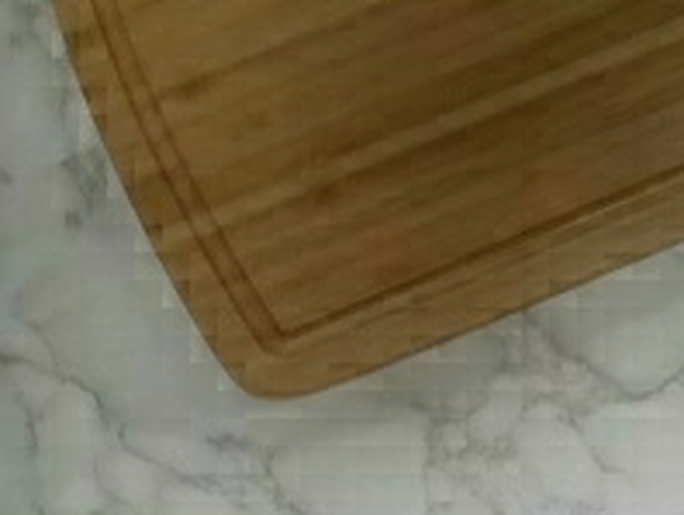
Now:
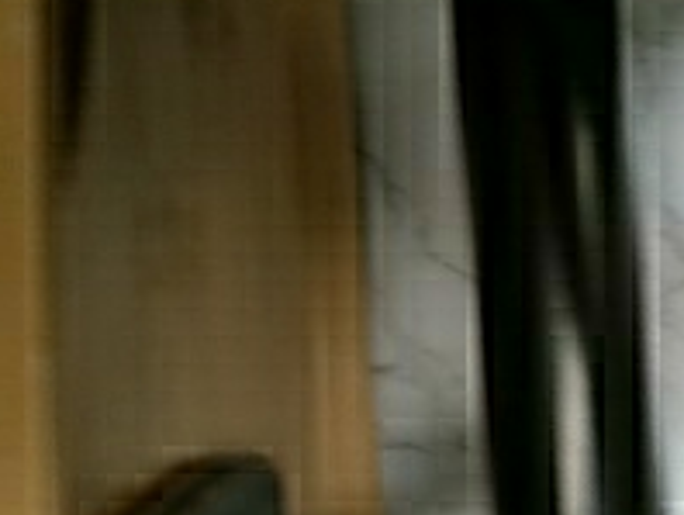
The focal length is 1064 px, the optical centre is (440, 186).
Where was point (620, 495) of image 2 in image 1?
out of view
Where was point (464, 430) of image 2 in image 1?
out of view
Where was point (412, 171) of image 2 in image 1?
out of view
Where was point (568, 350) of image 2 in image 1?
out of view
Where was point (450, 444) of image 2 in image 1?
out of view
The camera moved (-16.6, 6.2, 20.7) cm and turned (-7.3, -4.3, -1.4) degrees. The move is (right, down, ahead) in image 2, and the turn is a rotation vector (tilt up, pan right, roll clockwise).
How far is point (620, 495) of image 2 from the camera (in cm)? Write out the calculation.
Same point in image 1: out of view, so can't triangulate
Estimated depth: about 12.6 cm
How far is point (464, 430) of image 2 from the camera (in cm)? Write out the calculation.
Same point in image 1: out of view, so can't triangulate
Estimated depth: about 21.9 cm
